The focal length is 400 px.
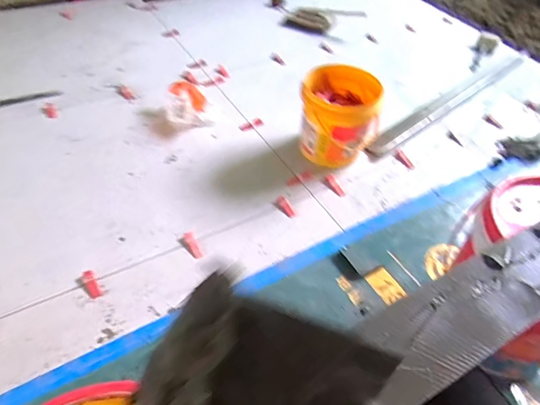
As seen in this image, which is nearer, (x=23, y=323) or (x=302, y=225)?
(x=23, y=323)

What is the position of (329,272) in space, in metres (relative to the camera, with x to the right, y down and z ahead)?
(0.152, 0.179, 1.031)

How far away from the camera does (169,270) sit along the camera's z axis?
39.61 inches

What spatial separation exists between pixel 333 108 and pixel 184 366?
993mm

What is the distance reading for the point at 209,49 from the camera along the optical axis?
2103 millimetres

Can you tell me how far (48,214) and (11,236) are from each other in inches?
3.96

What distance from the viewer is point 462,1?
2.438 metres

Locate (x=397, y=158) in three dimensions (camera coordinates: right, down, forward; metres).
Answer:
(0.432, -0.149, 1.366)

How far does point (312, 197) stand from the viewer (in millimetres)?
1210

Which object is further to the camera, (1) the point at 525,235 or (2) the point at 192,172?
(2) the point at 192,172

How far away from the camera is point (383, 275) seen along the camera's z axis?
103.4 cm

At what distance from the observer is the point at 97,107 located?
139.8cm

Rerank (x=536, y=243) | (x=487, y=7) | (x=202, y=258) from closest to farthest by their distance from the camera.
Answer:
(x=536, y=243), (x=202, y=258), (x=487, y=7)

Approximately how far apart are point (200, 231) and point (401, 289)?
543mm

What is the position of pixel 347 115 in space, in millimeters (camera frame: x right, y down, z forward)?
(218, -245, 1133)

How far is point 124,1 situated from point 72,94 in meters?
0.775

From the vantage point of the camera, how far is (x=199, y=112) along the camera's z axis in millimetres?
1386

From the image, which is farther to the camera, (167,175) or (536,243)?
(167,175)

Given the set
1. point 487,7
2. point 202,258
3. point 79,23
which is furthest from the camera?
point 487,7

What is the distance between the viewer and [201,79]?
5.170ft

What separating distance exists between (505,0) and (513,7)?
0.220 ft

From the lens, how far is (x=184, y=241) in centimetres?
106.1

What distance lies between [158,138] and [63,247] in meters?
0.462
